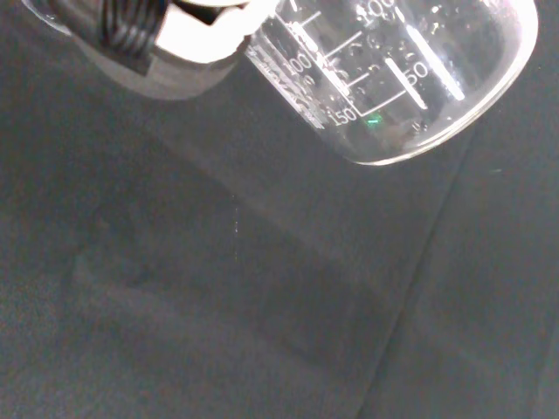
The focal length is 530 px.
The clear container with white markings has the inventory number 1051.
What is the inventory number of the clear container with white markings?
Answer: Its inventory number is 1051.
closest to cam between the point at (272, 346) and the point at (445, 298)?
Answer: Of the point at (272, 346) and the point at (445, 298), the one in front from the camera's view is the point at (272, 346).
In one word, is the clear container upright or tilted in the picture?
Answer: Tilted
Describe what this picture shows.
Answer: A clear glass container with white measurement markings is seen at the top next to a black and white gripper part, above a dark, creased surface.
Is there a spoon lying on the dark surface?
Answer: No, there isn't.
